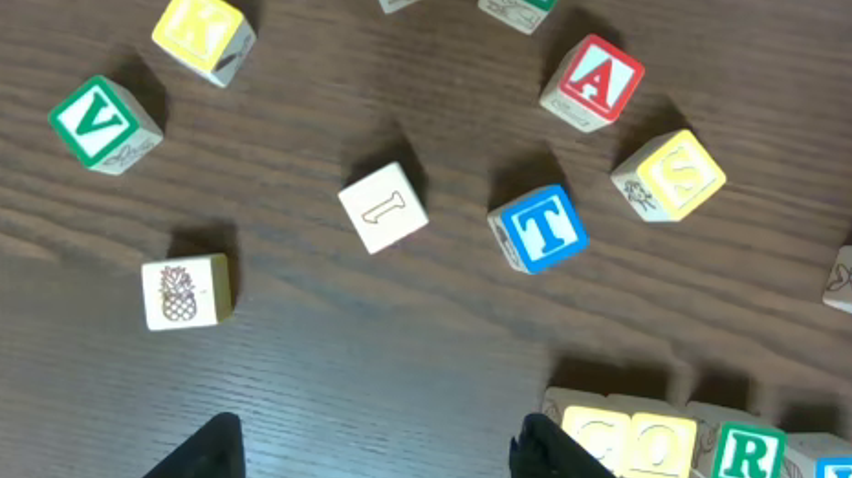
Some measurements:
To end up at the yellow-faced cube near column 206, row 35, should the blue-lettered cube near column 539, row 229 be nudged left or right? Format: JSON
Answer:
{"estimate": "left"}
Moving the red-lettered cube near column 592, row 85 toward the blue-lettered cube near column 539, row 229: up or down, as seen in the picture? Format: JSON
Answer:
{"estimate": "down"}
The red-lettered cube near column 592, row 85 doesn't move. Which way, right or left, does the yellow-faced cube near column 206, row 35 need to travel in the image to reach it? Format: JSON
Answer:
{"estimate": "right"}
